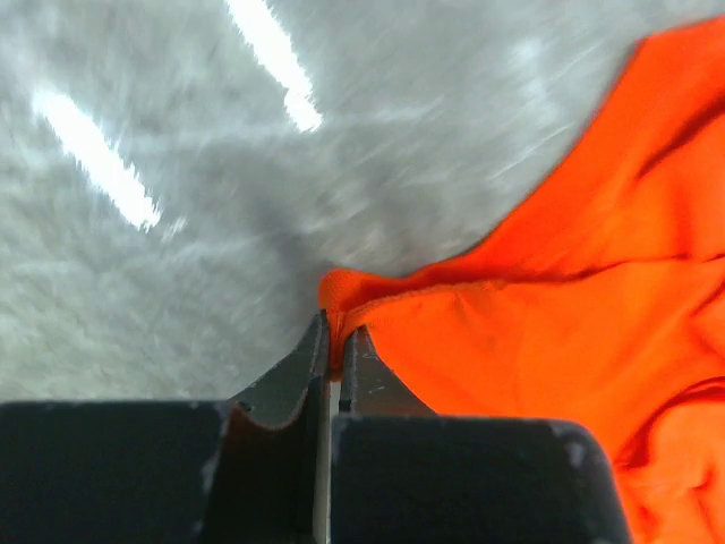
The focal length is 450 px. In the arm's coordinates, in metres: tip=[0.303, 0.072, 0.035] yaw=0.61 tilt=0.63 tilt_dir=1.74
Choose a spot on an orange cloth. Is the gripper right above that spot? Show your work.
Orange cloth: pixel (582, 316)
Spot straight below the gripper: (327, 300)
Error right in the picture: about 0.115 m
Error up in the picture: about -0.016 m
Picture right, in the arm's axes = (cos(yaw), sin(yaw)) = (cos(0.61), sin(0.61)) = (0.820, 0.573)
Picture up, in the arm's axes = (-sin(yaw), cos(yaw)) = (-0.573, 0.820)
Move = error right * picture right + error up * picture up = 0.115 * (0.820, 0.573) + (-0.016) * (-0.573, 0.820) = (0.103, 0.053) m
Goal = tip + move = (0.303, 0.072) + (0.103, 0.053) = (0.406, 0.125) m
Length of the move = sqrt(0.103^2 + 0.053^2) = 0.116 m
Lined up (within 0.02 m)? 0.116 >= 0.02, so no
